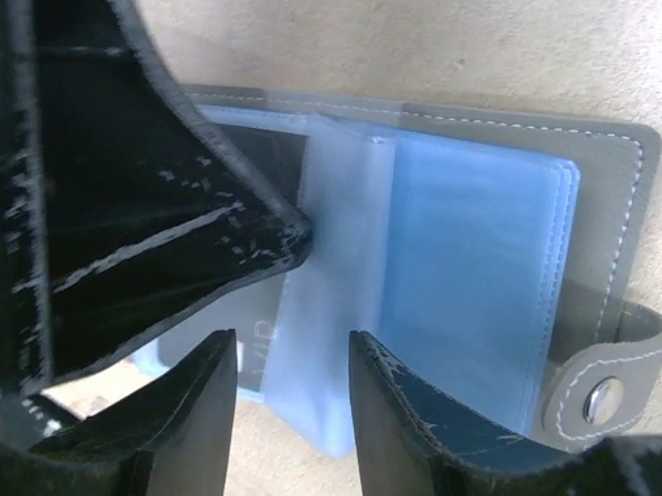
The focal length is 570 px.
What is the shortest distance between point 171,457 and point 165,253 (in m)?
0.059

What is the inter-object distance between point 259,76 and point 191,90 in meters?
0.024

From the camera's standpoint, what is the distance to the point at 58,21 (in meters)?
0.079

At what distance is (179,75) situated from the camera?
0.571ft

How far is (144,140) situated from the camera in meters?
0.105

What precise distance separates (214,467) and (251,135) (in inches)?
3.60

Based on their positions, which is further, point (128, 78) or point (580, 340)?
point (580, 340)

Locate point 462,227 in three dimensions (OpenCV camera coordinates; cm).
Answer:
(3.2, -0.5, 14.1)

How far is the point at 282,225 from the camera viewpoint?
0.145m

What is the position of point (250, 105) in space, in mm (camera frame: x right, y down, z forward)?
(-24, -43, 168)

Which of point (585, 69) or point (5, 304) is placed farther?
point (585, 69)

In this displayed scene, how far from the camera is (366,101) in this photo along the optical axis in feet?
0.509

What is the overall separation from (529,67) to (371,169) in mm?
45

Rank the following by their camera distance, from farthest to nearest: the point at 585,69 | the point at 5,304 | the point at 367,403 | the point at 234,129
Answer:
the point at 234,129 > the point at 585,69 > the point at 367,403 > the point at 5,304

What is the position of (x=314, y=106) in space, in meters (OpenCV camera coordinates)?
(-0.005, -0.040, 0.161)

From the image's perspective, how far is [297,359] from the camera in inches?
6.54

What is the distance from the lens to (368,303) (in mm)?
151

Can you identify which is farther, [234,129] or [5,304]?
[234,129]

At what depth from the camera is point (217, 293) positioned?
0.452 ft

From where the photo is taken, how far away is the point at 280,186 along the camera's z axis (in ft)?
0.531

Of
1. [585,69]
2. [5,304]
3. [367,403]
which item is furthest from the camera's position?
[585,69]

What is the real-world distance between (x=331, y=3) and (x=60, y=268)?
10.0cm
